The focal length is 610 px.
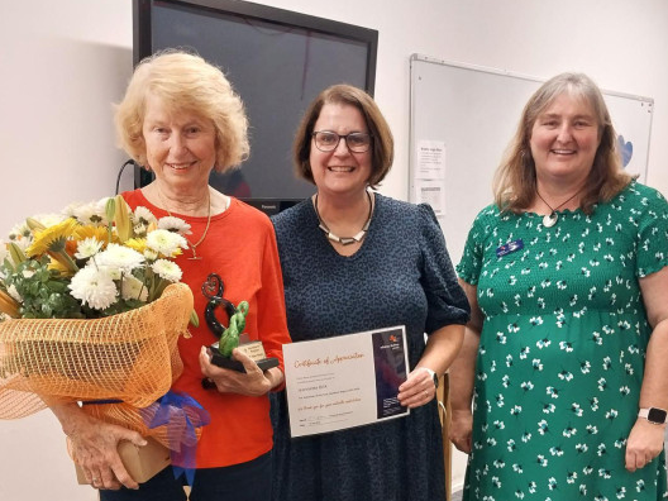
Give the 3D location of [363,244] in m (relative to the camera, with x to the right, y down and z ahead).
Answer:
(0.07, -0.01, 1.51)

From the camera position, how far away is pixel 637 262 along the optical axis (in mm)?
1528

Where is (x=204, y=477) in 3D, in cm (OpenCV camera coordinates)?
(-24, 43, 113)

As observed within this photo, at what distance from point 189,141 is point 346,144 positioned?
456 mm

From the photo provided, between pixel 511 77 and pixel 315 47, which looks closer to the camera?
pixel 315 47

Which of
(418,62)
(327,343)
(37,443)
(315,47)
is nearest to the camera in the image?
(327,343)

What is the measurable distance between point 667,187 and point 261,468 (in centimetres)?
441

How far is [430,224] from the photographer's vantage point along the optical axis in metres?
1.62

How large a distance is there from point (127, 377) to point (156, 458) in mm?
202

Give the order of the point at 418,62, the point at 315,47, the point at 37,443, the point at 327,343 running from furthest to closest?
the point at 418,62 → the point at 315,47 → the point at 37,443 → the point at 327,343

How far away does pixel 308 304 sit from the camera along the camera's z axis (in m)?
1.43

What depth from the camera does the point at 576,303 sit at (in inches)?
59.9

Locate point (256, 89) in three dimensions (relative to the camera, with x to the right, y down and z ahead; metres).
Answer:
(-0.27, -0.56, 2.11)

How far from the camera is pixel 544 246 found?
1.58 metres

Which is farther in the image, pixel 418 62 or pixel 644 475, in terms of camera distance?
pixel 418 62

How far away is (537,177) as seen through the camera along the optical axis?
169 centimetres

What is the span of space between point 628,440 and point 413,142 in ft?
5.47

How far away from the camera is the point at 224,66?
2.01 meters

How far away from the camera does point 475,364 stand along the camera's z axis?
176 centimetres

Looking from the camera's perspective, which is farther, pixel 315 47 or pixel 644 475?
pixel 315 47

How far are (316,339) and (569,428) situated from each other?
0.69 meters

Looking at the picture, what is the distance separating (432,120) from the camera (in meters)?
2.89

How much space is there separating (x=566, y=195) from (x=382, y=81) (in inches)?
51.0
